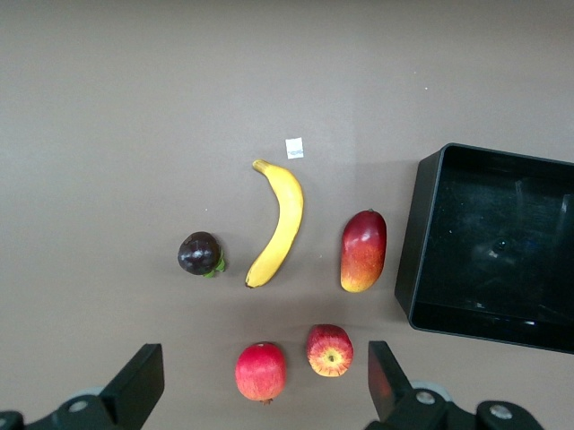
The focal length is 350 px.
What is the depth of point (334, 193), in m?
0.530
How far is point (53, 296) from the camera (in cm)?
54.3
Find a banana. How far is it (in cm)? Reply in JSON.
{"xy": [285, 185], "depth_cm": 49.5}
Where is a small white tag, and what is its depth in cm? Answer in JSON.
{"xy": [293, 145], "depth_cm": 52.3}
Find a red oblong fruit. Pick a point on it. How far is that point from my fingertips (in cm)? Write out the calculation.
Where the fingertips would meet: pixel (267, 350), depth ≈ 16.4 cm
Red oblong fruit: pixel (363, 246), depth ≈ 47.9 cm
Forward = object depth - fingertip depth = 47.9 - 16.4 = 31.5 cm
Right of the fingertips ≈ 11.2 cm
Down from the fingertips ≈ -2.4 cm
Distance = √(forward² + right² + down²) = √(31.5² + 11.2² + (-2.4)²) = 33.5 cm
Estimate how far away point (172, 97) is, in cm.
51.7
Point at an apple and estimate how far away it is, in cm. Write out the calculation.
Location: (329, 347)
Edge pixels: (330, 324), (330, 376)
Size in the image = 376 - 324 = 52 px
Real size ≈ 7.1 cm
Distance = focal length · real size / size in the image = 350 · 7.1 / 52 = 47.8 cm
